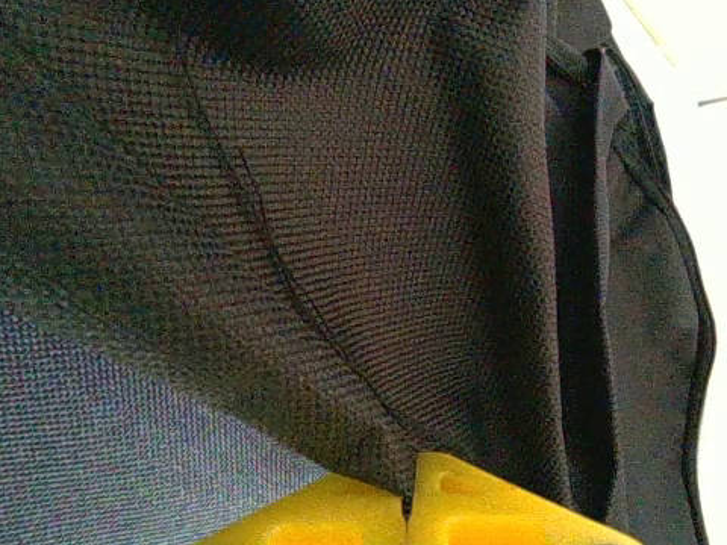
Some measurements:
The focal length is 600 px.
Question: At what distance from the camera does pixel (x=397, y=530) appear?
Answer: Around 6.9 cm.

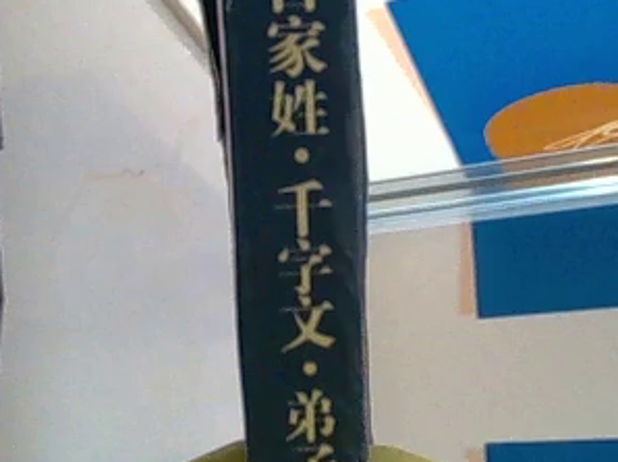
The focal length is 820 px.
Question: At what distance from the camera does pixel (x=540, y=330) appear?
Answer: Around 73.3 cm.

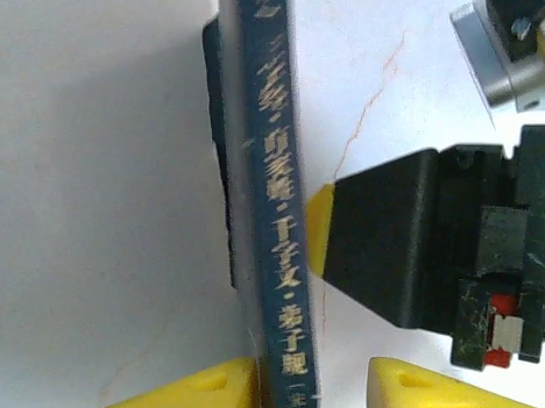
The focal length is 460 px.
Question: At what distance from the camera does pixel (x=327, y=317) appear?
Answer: Around 22.7 cm.

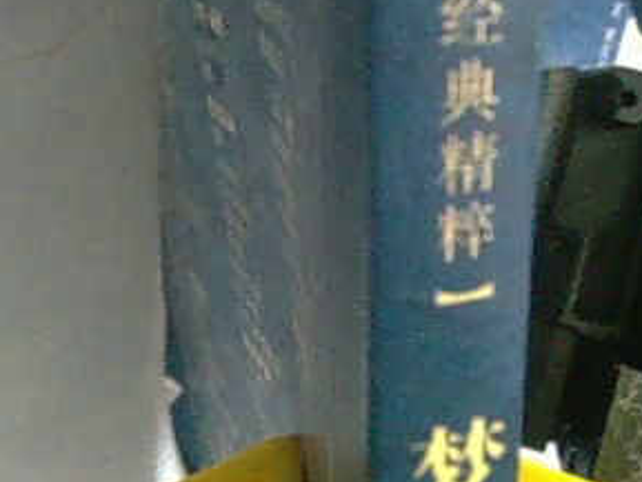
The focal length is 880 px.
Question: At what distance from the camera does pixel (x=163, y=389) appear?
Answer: Around 18.5 cm.

